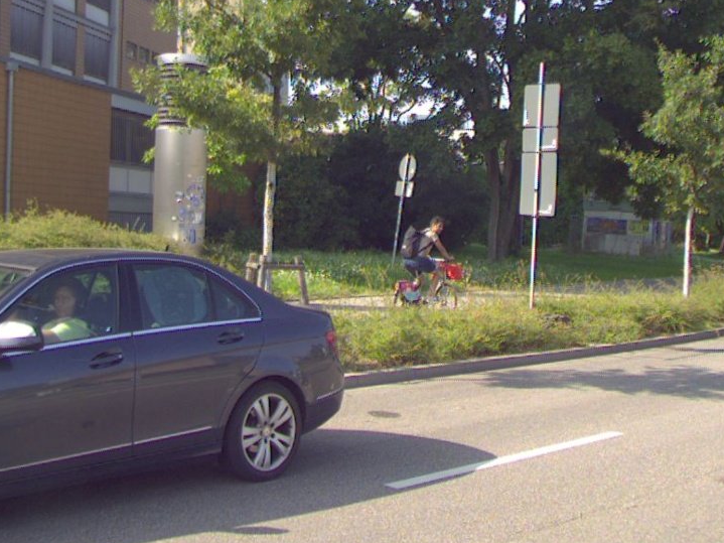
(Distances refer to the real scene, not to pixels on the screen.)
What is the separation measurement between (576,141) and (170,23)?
2014cm

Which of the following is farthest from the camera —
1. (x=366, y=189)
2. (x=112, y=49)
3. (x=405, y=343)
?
(x=112, y=49)

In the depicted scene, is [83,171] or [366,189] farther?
[366,189]

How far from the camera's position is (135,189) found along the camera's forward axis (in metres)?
29.7

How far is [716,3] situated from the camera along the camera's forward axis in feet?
96.4

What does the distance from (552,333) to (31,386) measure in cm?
1070

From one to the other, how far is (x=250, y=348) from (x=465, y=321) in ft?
23.7

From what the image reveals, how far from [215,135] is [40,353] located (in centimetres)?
608

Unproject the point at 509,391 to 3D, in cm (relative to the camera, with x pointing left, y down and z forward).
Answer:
(-147, 117, 1045)

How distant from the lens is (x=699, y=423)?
891 cm

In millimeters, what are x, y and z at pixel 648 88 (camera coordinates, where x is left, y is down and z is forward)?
(-7690, -4789, 27976)

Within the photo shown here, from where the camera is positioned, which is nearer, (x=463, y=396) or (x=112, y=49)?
(x=463, y=396)

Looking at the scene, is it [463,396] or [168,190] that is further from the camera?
[168,190]

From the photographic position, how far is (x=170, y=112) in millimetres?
10394

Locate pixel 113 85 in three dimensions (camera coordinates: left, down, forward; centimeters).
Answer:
(1350, -968, 5268)

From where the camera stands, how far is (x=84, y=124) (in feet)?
86.3

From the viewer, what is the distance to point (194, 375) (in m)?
5.75

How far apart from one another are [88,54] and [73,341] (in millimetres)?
48273

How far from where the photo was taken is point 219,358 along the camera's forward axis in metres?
5.95

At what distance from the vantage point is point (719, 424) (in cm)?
889

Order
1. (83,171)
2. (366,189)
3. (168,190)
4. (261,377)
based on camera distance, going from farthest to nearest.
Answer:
(366,189)
(83,171)
(168,190)
(261,377)

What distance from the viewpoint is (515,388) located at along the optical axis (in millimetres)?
10568

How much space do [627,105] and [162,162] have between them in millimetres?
20944
